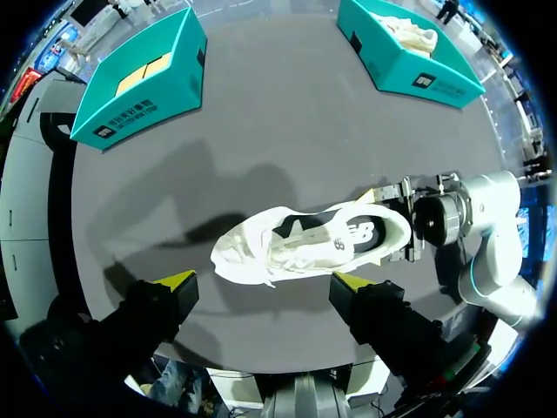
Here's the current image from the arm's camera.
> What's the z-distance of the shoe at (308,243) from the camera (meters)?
0.222 meters
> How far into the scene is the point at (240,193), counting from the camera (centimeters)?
32.1 centimeters
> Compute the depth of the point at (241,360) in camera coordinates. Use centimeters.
30.7 centimeters
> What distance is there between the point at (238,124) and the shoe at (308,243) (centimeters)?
25.6 centimeters
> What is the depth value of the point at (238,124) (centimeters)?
32.7 centimeters
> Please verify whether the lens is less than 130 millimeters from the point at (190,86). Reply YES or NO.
NO
